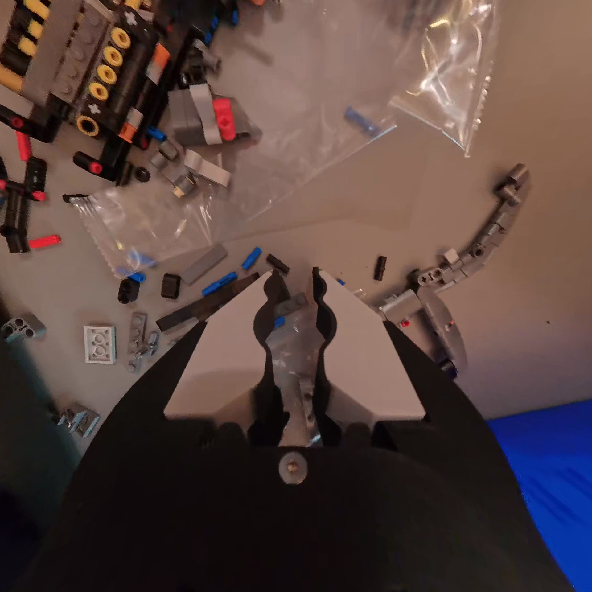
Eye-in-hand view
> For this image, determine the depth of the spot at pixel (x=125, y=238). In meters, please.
0.152
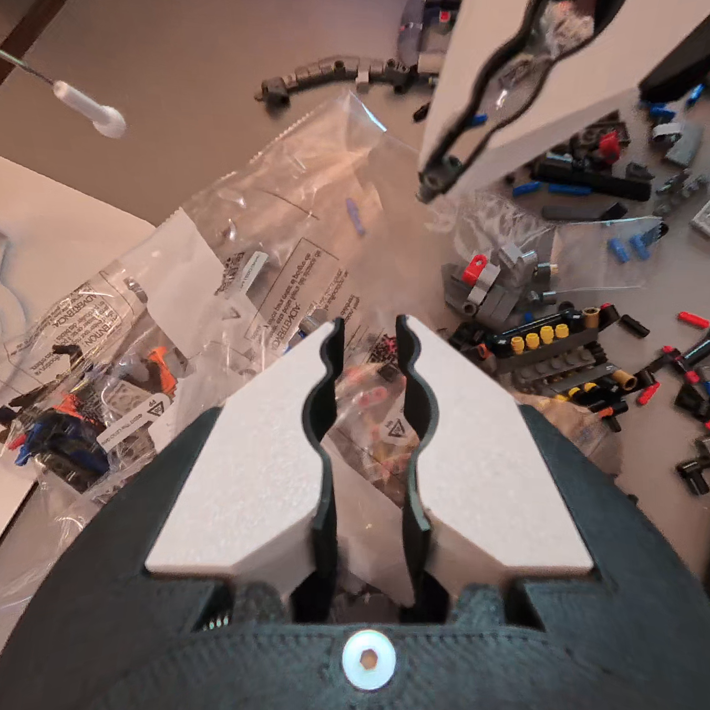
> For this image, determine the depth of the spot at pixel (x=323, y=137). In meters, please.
0.262
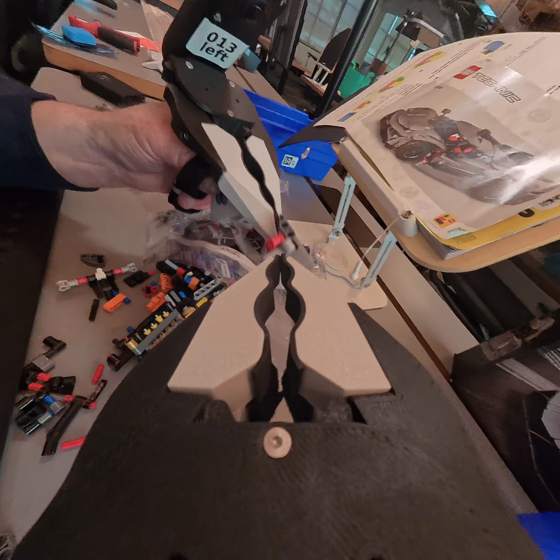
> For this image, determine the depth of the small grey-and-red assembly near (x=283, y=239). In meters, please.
0.176
